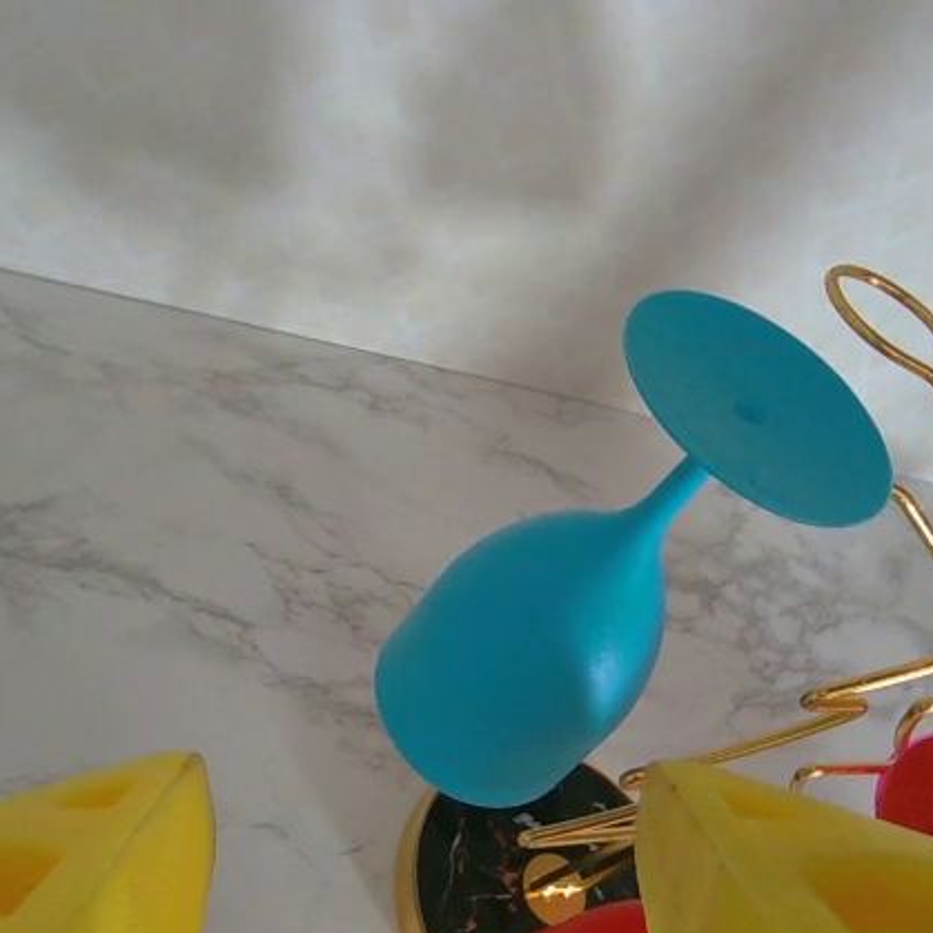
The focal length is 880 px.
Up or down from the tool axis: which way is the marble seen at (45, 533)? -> The gripper should go down.
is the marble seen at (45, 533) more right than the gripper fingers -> No.
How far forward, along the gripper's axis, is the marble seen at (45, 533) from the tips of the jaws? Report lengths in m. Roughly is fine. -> About 0.33 m along the axis.
